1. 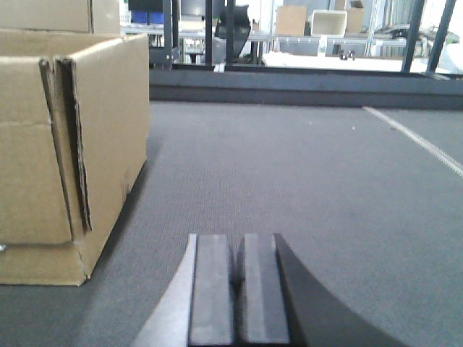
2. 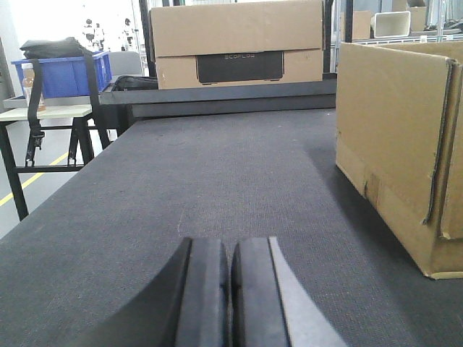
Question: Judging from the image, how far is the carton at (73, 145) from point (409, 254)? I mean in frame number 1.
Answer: ~0.35 m.

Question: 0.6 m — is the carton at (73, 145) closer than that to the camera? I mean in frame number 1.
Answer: Yes.

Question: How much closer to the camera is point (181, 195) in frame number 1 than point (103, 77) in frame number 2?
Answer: 1.13 m.

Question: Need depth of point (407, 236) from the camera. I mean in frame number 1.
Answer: ~0.41 m.

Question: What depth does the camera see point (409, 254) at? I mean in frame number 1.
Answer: ~0.39 m.

